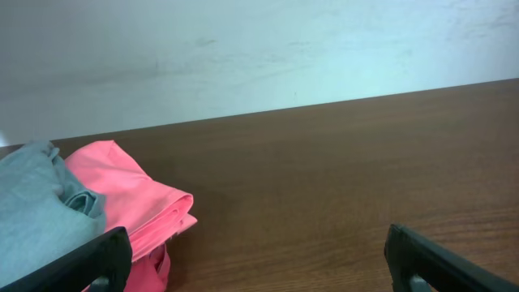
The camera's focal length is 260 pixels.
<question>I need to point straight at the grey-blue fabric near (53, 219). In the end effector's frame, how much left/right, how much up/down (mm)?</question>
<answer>left: 140 millimeters, down: 49 millimeters</answer>
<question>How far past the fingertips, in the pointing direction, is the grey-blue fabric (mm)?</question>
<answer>65 millimeters</answer>
